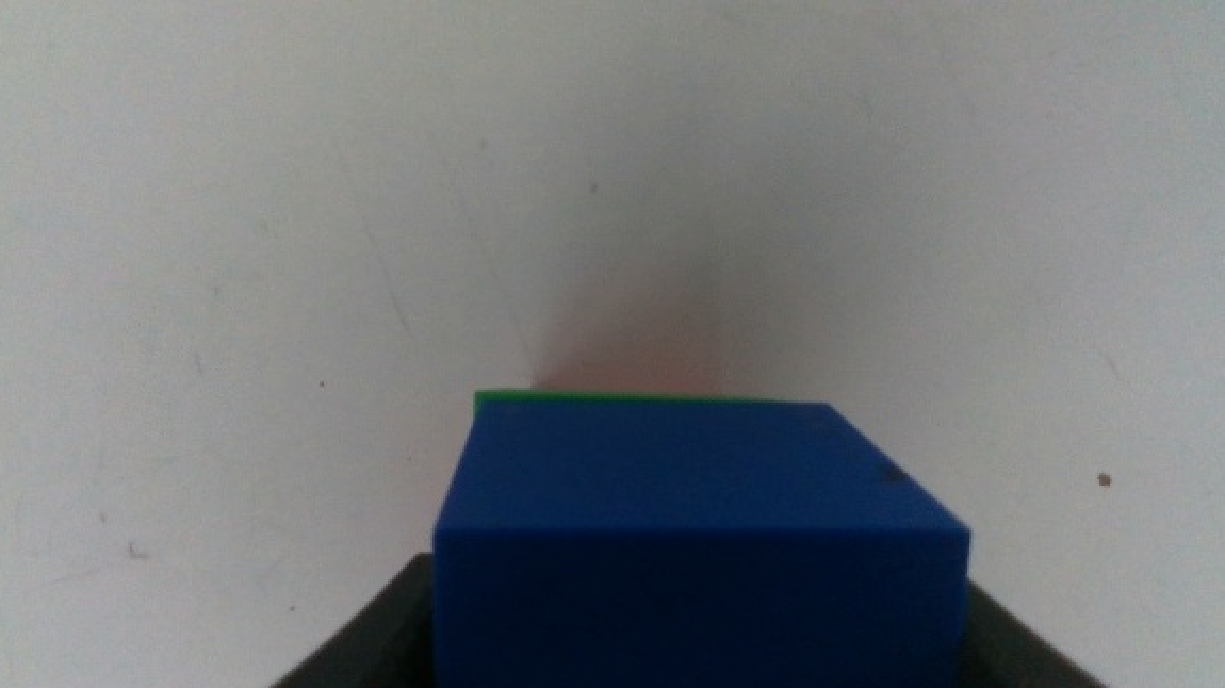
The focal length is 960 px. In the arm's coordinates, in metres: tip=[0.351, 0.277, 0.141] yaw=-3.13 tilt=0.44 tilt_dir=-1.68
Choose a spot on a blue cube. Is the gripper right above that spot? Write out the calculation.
Blue cube: pixel (699, 565)
Going straight down, the gripper lands at: (663, 648)
Offset right in the picture ≈ 0.002 m
Offset up in the picture ≈ 0.012 m
Picture right, in the arm's axes = (cos(yaw), sin(yaw)) = (cos(-3.13), sin(-3.13)) = (-1.000, -0.012)
Picture up, in the arm's axes = (-sin(yaw), cos(yaw)) = (0.012, -1.000)
Move = offset right × picture right + offset up × picture up = 0.002 × (-1.000, -0.012) + 0.012 × (0.012, -1.000) = (-0.002, -0.012) m
Target = tip + move = (0.351, 0.277) + (-0.002, -0.012) = (0.349, 0.265) m
Length of the move = √((-0.002)² + (-0.012)²) = 0.012 m
Lined up (within 0.02 m)? 0.012 < 0.02, so yes
